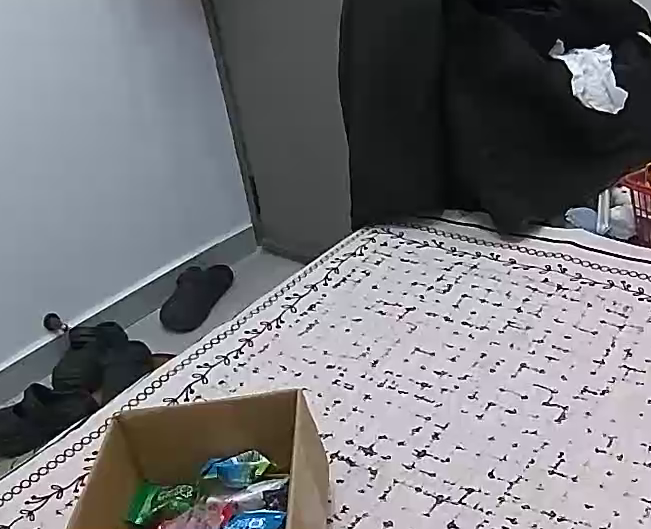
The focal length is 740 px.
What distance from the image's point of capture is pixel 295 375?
723 millimetres

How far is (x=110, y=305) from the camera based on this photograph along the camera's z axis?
1.774m

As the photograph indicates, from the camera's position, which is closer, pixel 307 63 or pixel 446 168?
pixel 446 168

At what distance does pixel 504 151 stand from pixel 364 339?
30.5cm

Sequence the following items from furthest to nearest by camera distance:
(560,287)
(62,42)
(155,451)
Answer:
(62,42) → (560,287) → (155,451)

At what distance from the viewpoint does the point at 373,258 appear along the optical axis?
2.920 feet

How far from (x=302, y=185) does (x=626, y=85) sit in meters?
1.068

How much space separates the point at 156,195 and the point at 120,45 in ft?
1.275

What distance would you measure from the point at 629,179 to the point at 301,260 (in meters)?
1.219

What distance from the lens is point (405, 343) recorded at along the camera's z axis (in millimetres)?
733

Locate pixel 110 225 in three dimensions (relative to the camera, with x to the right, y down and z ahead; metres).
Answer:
(-0.511, -0.100, 1.743)

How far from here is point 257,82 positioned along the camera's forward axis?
1.842 m

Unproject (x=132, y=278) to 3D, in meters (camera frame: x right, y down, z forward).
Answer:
(-0.477, 0.030, 1.816)

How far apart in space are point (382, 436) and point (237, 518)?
0.168 metres

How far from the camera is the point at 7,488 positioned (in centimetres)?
62.0

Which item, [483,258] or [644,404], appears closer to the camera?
[644,404]

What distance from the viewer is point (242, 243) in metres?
2.059

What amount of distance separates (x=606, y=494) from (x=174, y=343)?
134.4cm

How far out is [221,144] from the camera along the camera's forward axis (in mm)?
1947

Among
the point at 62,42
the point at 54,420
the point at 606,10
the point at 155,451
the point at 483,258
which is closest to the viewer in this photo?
the point at 155,451

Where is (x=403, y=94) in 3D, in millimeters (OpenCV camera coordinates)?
(96, -204, 878)

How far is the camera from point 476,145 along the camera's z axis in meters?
0.866

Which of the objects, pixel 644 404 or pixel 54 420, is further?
pixel 54 420
